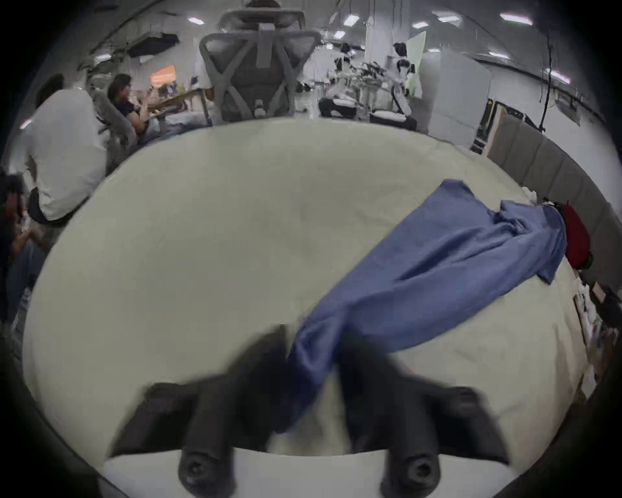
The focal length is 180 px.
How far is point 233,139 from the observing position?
44.1cm

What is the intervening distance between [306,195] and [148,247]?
0.738 ft

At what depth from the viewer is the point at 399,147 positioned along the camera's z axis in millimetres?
438

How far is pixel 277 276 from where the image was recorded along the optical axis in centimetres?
16.0

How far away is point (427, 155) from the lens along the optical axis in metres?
0.424

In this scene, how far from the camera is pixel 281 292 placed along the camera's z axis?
0.492 feet

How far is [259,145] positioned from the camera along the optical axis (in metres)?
0.393

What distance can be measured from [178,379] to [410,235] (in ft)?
0.839

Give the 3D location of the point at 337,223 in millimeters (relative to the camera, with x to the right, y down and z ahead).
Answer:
(29, -30, 209)

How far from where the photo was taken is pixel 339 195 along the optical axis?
248 mm

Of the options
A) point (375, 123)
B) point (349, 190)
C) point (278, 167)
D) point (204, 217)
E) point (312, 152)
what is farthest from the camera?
point (375, 123)

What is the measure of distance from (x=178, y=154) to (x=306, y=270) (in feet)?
1.779

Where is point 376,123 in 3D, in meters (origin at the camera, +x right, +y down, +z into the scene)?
(0.946, -1.842, 2.181)

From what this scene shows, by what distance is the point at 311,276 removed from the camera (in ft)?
0.531

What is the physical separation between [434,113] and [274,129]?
2.961 meters

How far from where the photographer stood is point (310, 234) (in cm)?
19.6

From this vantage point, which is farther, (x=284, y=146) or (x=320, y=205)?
(x=284, y=146)

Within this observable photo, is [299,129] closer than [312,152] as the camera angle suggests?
No

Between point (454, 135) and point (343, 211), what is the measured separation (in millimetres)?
3453

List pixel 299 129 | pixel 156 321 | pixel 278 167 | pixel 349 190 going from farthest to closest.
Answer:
1. pixel 299 129
2. pixel 278 167
3. pixel 349 190
4. pixel 156 321

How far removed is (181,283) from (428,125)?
3389 mm

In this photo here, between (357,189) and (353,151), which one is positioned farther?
(353,151)

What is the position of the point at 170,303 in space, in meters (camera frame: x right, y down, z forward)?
(-0.130, 0.050, 0.134)
